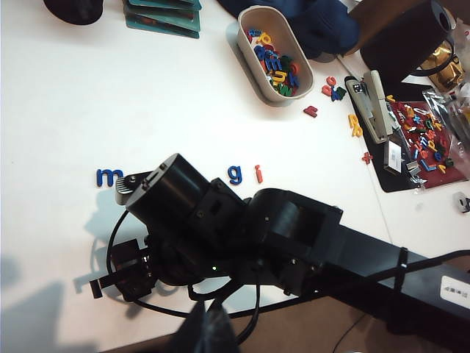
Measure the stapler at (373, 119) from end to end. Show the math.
True size ~ 14.8 cm
Endpoints: (362, 81), (381, 143)
Size in pixels = sqrt((381 - 362)**2 + (143 - 81)**2) = 65 px
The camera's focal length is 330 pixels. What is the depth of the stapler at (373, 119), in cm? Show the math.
Distance = focal length * true size / size in pixels = 330 * 14.8 / 65 = 75.1 cm
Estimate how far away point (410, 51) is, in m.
0.786
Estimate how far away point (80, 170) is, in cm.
44.5
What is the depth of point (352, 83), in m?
0.773
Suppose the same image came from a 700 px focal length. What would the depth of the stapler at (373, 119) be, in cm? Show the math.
Distance = focal length * true size / size in pixels = 700 * 14.8 / 65 = 159.4 cm
